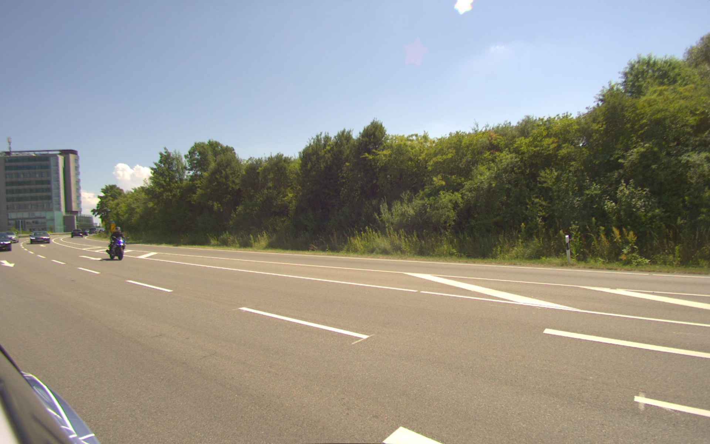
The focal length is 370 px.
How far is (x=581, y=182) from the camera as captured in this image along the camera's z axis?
15813 mm

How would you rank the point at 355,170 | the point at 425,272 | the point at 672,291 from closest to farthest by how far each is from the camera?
the point at 672,291, the point at 425,272, the point at 355,170

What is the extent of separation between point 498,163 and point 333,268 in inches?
486

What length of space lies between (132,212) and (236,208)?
29.1 metres

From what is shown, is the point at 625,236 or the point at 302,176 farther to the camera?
the point at 302,176

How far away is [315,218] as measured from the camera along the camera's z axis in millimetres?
25625

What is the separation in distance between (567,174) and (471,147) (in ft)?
20.6

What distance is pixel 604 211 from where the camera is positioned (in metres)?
15.0

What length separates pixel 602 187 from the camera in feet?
52.4

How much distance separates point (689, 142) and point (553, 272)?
394 inches

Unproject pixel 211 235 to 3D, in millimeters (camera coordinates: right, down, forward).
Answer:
(-12680, 1343, 33935)

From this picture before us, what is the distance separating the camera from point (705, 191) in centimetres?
1307

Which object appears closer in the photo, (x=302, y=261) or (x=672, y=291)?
(x=672, y=291)

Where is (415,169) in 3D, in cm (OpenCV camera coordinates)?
(436, -328, 2423)

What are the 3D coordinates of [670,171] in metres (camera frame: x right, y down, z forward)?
(12.12, -1.81, 13.90)

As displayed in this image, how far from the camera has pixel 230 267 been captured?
1437cm

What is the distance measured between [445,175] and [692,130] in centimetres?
985

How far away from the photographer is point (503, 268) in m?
12.6

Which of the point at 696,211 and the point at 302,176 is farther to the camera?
the point at 302,176

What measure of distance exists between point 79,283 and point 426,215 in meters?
15.0

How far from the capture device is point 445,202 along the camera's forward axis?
18.0m

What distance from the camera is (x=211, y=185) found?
33.5m

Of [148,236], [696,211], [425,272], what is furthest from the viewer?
[148,236]
